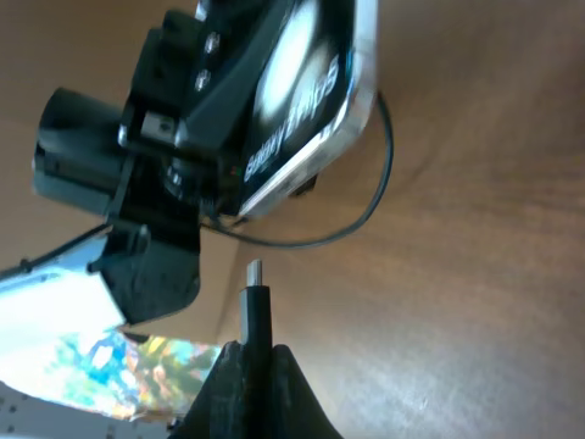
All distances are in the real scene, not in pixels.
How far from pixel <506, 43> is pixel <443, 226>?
15.7 cm.
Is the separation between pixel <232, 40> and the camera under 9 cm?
Nope.
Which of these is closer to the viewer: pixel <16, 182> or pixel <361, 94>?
Pixel <361, 94>.
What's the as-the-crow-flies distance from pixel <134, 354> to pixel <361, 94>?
269.4 cm.
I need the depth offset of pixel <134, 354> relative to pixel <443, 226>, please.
207.2 cm.
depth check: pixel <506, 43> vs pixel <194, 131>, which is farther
Pixel <506, 43>.
